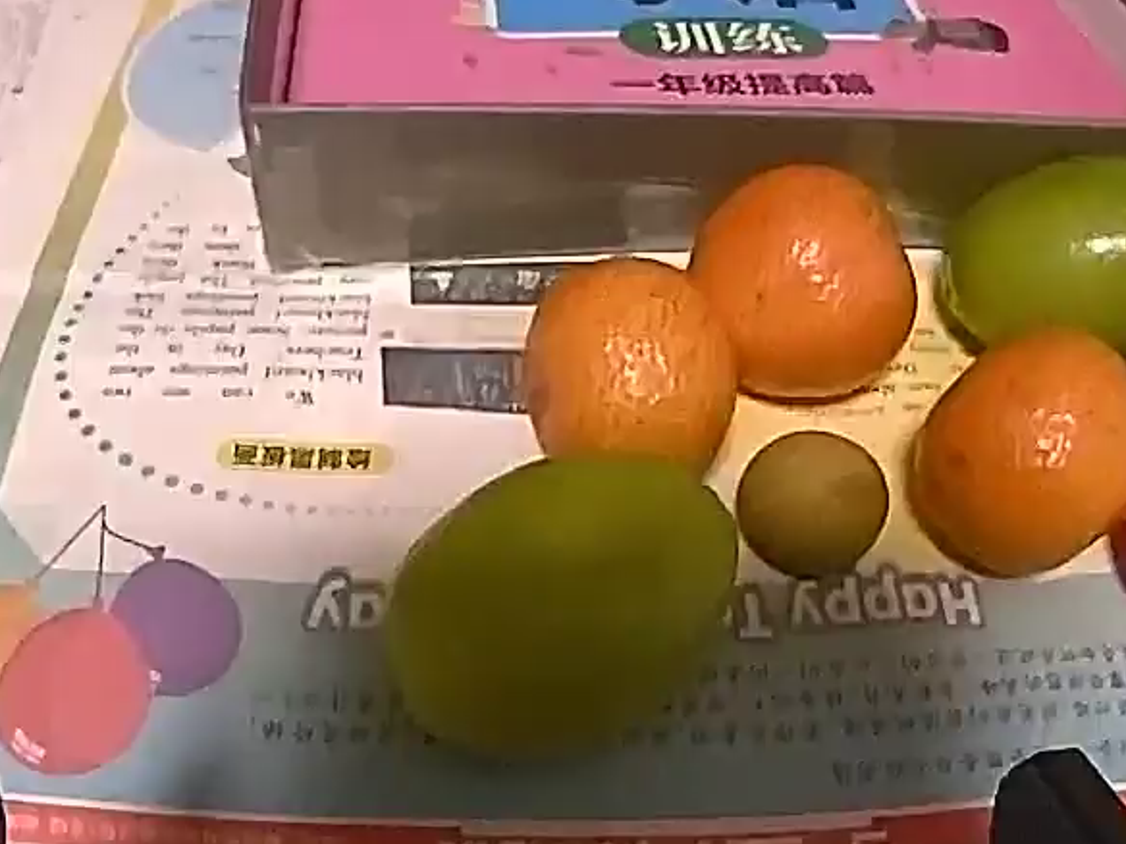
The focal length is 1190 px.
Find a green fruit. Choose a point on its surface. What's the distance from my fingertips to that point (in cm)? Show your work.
Where the fingertips would meet: pixel (508, 726), depth ~ 13.1 cm
Green fruit: pixel (569, 590), depth ~ 15.4 cm
Forward = object depth - fingertip depth = 15.4 - 13.1 = 2.3 cm
Right of the fingertips ~ 0.8 cm
Down from the fingertips ~ -1.2 cm
Total distance = sqrt(forward**2 + right**2 + down**2) = sqrt(2.3**2 + 0.8**2 + (-1.2)**2) = 2.7 cm
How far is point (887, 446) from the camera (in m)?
0.21
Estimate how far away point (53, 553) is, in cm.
19.3
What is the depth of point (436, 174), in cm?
22.1
